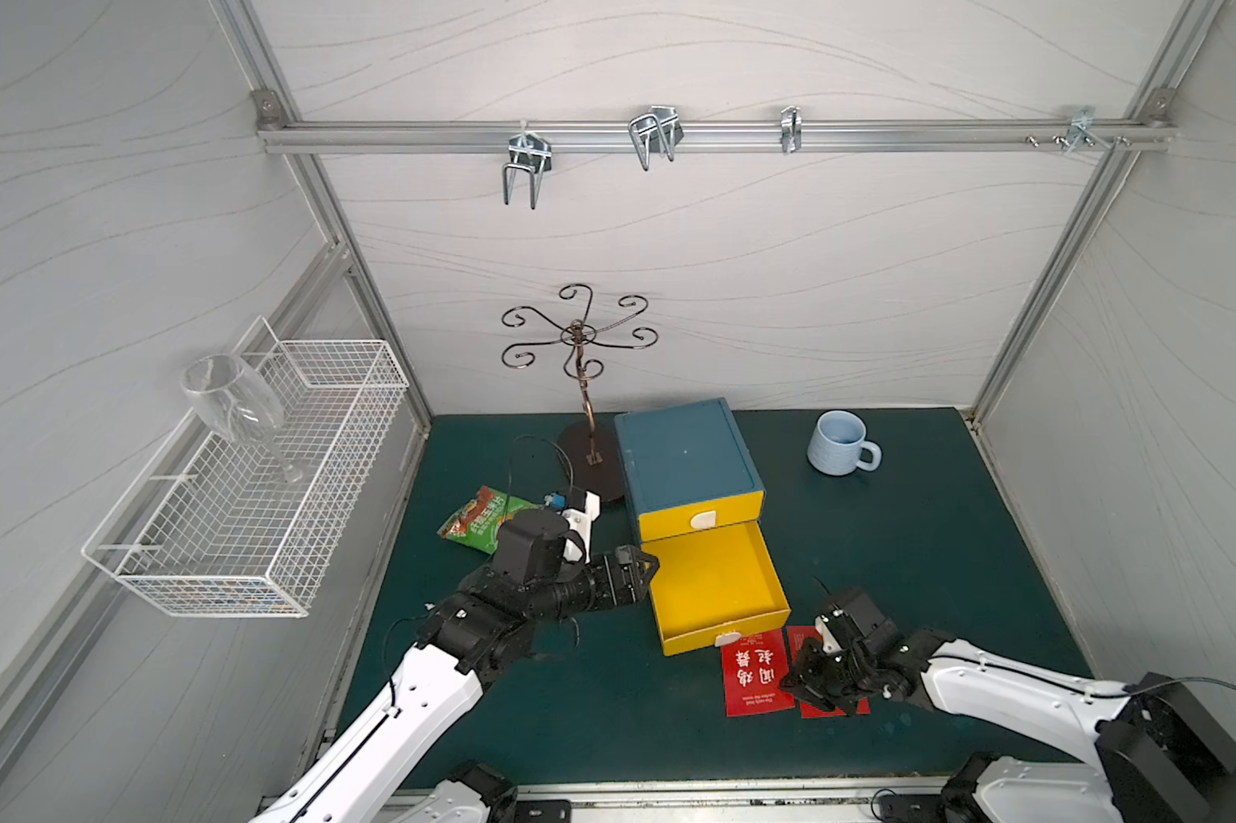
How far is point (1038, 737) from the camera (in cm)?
52.4
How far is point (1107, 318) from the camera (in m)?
0.92
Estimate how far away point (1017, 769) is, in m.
0.63
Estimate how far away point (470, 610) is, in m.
0.54
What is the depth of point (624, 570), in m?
0.67
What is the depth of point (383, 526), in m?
1.11
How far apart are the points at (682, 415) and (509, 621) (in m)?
0.48
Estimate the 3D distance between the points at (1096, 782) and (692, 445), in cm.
60.4
